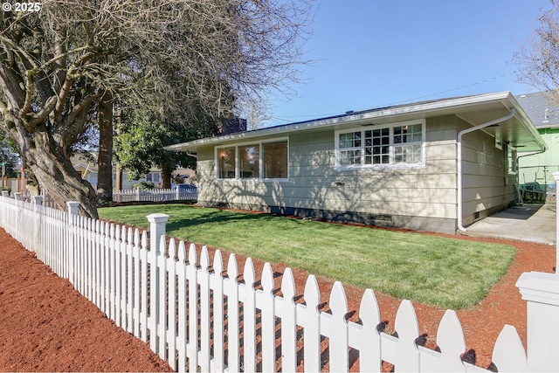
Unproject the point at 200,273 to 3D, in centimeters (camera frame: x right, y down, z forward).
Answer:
(-56, 62, 211)

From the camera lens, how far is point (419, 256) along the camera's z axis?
4734 mm

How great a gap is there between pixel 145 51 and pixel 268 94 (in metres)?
2.46

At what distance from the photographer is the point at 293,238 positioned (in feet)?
20.0

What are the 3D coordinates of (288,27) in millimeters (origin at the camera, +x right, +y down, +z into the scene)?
(163, -2820, 5309)

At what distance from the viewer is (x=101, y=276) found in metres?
3.14

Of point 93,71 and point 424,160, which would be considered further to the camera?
point 424,160

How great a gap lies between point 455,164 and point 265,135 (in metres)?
5.81

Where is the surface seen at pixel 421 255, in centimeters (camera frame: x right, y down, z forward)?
(227, 110, 479)

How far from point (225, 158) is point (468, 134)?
27.9 feet

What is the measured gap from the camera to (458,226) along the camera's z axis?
22.5 ft

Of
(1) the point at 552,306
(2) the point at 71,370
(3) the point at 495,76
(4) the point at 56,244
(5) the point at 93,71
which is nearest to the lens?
(1) the point at 552,306

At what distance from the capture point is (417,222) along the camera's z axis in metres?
7.38

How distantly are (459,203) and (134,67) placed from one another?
7580 mm

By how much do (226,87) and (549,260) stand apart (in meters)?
6.28

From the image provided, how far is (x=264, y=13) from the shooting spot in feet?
16.4

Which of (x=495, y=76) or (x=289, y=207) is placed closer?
(x=289, y=207)

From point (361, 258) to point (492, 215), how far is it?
7796mm

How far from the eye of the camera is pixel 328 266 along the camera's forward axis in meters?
4.11

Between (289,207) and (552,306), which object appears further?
(289,207)

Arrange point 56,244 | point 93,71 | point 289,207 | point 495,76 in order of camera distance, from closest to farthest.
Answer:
point 56,244
point 93,71
point 289,207
point 495,76

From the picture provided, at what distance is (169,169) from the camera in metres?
19.5

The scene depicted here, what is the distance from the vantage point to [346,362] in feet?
4.51
